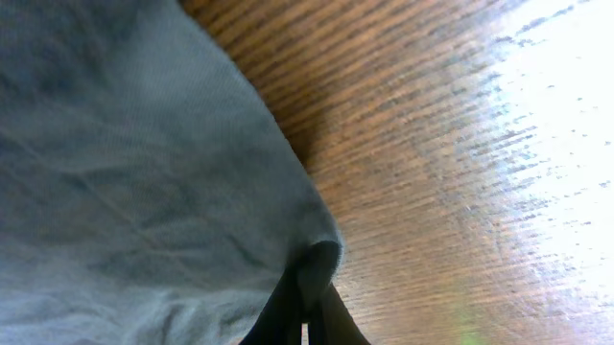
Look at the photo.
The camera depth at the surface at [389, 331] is 11.2 cm.
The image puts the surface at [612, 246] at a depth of 7.7 cm.
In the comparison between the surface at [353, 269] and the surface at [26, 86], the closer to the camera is the surface at [26, 86].
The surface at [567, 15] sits 4.9 cm from the camera.
